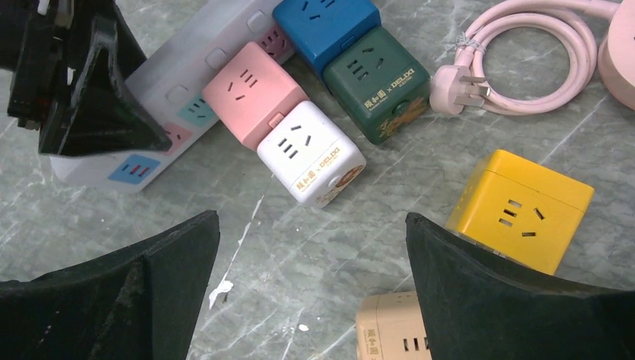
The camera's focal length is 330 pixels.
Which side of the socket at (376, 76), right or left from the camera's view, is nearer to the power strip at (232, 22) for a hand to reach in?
left

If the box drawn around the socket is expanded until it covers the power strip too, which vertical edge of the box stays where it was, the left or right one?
right

